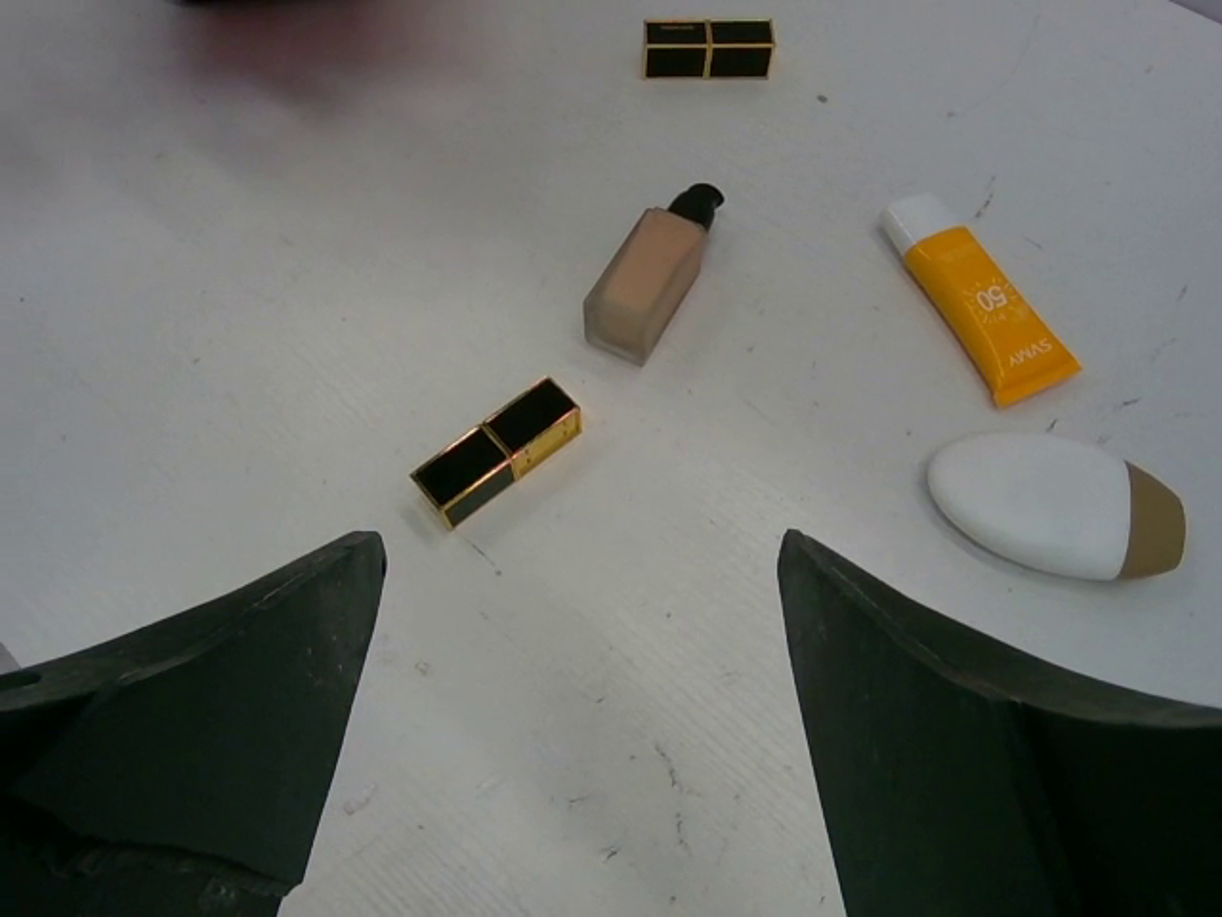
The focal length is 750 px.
pixel of the beige bottle ... (646, 283)
